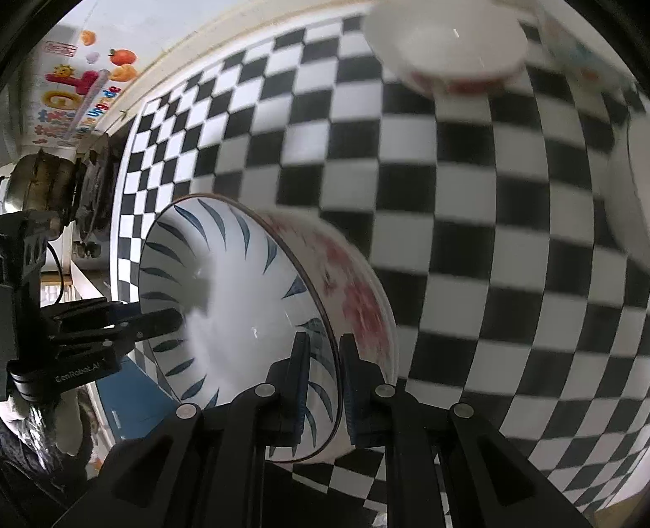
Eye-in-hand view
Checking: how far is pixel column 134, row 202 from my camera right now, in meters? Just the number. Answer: 0.342
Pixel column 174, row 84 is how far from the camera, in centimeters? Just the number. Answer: 31.4
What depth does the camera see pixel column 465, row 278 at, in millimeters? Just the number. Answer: 155
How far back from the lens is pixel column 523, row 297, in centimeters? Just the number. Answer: 13.6
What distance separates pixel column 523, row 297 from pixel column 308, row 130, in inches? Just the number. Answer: 8.4
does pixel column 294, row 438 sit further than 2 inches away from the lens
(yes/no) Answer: Yes.
